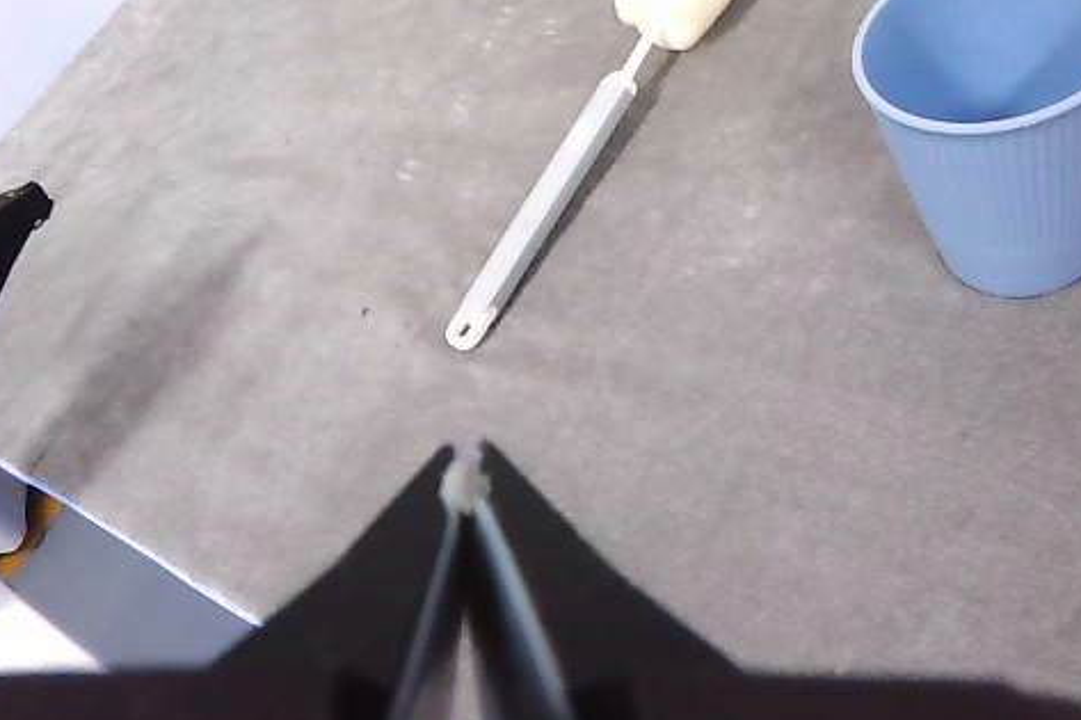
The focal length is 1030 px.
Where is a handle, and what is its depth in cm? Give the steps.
Pixel: (524, 238)
Edges: (453, 347), (628, 73)
Apparent span = √((628 − 453)² + (347 − 73)²) = 325 px
Actual span ≈ 16.2 cm
Distance = focal length × actual span ÷ apparent span = 1030 × 16.2 ÷ 325 = 51.3 cm
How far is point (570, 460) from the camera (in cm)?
42.0
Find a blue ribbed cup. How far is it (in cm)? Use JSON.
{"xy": [995, 58], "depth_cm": 35.6}
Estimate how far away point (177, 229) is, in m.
0.651
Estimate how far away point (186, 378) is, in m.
0.560
